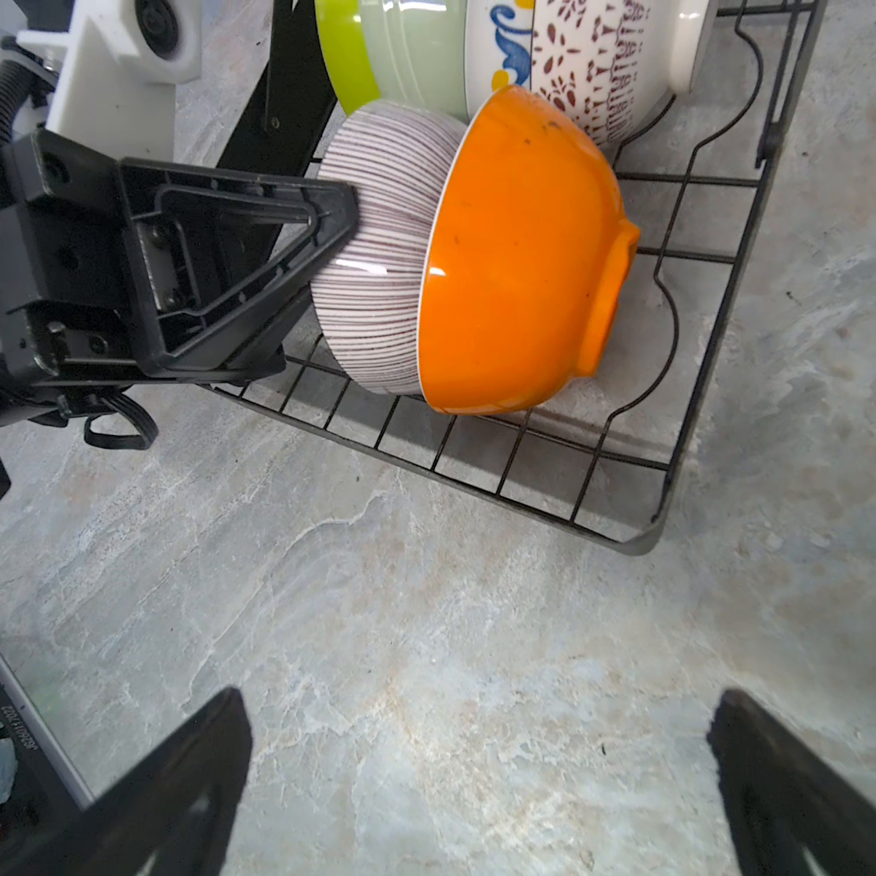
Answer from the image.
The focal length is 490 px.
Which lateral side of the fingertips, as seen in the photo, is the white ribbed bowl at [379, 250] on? left
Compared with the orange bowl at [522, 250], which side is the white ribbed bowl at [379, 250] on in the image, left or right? left
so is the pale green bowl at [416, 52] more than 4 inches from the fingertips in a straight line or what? yes
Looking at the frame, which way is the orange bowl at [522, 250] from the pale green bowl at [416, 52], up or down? down
